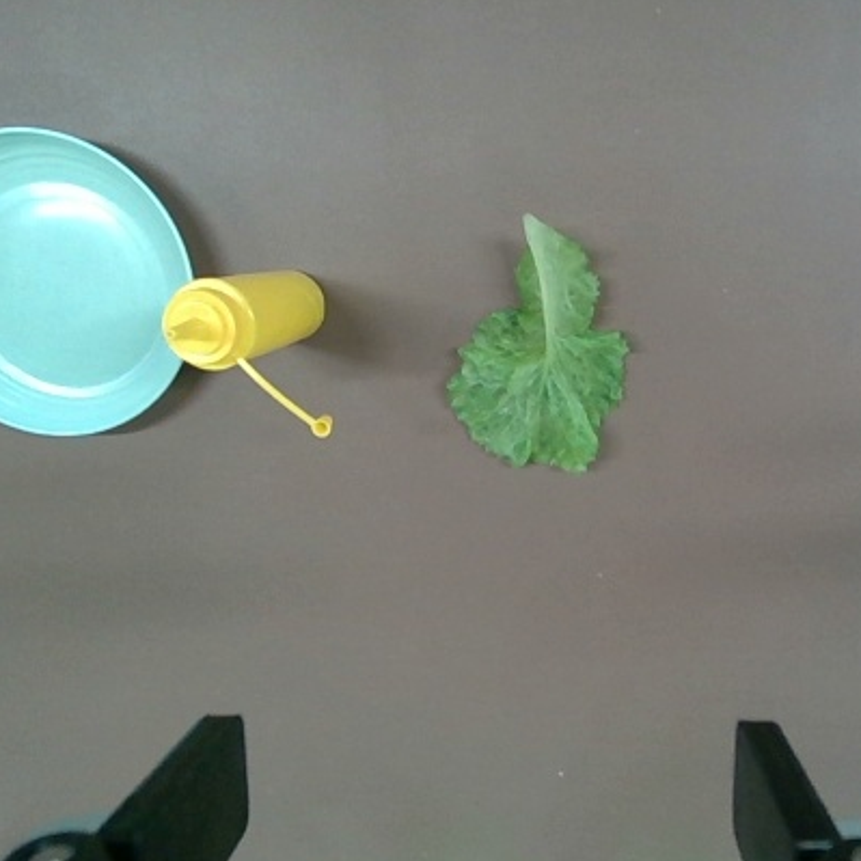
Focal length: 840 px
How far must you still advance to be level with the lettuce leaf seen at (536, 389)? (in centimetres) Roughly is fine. About 41 cm.
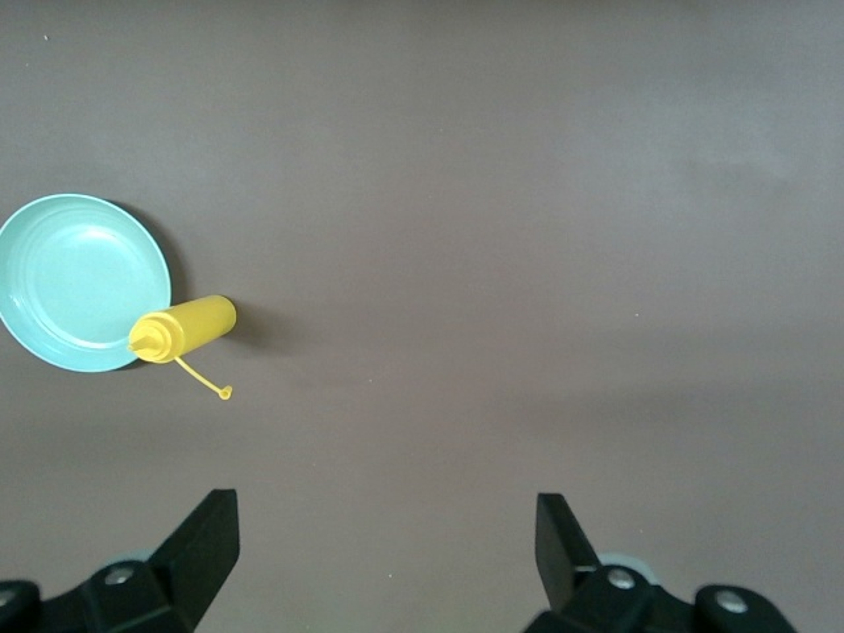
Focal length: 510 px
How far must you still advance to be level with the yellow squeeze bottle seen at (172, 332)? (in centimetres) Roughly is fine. About 29 cm.
